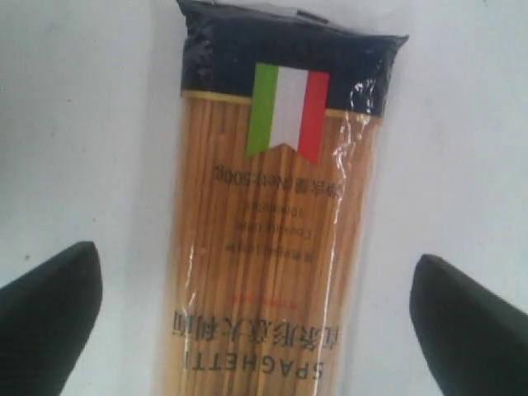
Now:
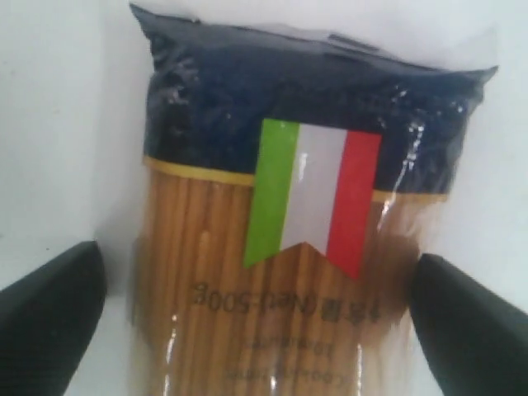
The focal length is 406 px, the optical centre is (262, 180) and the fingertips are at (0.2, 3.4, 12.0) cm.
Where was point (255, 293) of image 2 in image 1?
[253, 173]
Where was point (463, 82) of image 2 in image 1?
[382, 40]
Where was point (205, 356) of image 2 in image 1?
[223, 213]
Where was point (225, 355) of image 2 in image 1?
[235, 213]
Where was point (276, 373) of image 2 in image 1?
[268, 229]
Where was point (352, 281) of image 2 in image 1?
[314, 166]
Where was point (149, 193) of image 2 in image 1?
[185, 112]
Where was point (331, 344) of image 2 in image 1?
[302, 208]
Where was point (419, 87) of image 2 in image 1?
[353, 43]
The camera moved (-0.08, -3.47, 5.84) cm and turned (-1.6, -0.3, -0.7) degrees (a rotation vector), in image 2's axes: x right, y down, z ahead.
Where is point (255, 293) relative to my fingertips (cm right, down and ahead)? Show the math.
Match in image 1: (253, 173)
Lens distortion: small
Corrected for the turn = (253, 173) rotated by (1.6, 0.3, 0.7) degrees = (255, 162)
Disparity in y = 162 - 293 = -131 px
Pixels from centre = 162 - 180 = -18 px
Depth = (focal length · move down - pixels from centre · move ahead) / disparity = (406 · (-3.47) - (-18) · 5.84) / (-131) = (-1408.82 - (-105.12)) / (-131) = -1303.7 / (-131) = 10.0 cm
Right of the camera = (x - centre x) · depth / focal length = (255 - 262) · 10.0 / 406 = -0.2 cm
Down from the camera = (y - centre y) · depth / focal length = (293 - 180) · 10.0 / 406 = 2.8 cm
From the fingertips = (right, down, depth) - fingertips = (-0.2, 2.8, 10.0) - (0.2, 3.4, 12.0) = (-0.4, -0.6, -2.0) cm
Between the fingers? maybe
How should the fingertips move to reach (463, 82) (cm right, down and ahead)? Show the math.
Match in image 1: (382, 40)
Lens distortion: small
Corrected for the turn = (382, 40) rotated by (1.6, 0.3, 0.7) degrees = (387, 28)
Disparity in x = 387 - 463 = -76 px
Pixels from centre = 387 - 262 = 125 px
Depth = (focal length · move right - pixels from centre · move ahead) / disparity = (406 · (-0.08) - 125 · 5.84) / (-76) = (-32.48 - 730) / (-76) = -762.48 / (-76) = 10.0 cm
Right of the camera = (x - centre x) · depth / focal length = (463 - 262) · 10.0 / 406 = 5.0 cm
Down from the camera = (y - centre y) · depth / focal length = (82 - 180) · 10.0 / 406 = -2.4 cm
From the fingertips = (right, down, depth) - fingertips = (5.0, -2.4, 10.0) - (0.2, 3.4, 12.0) = (4.8, -5.8, -2.0) cm
Between the fingers? no
